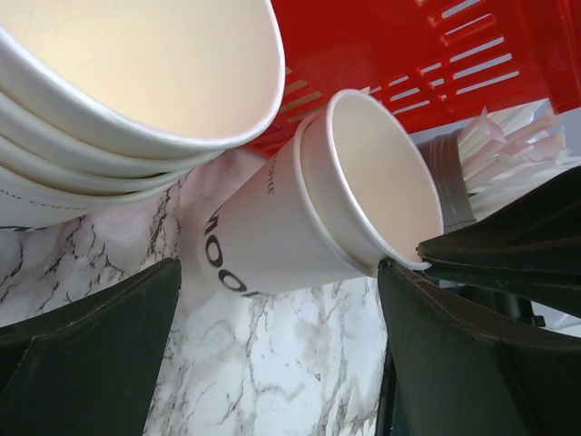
Prompt: Left or right of the claw is the white paper cup located at (x=154, y=79)?
Response: left

Prompt: How far is the white paper cup located at (x=154, y=79) in front of your fingers, counting only the gripper's forward direction?
Response: 4.0 cm

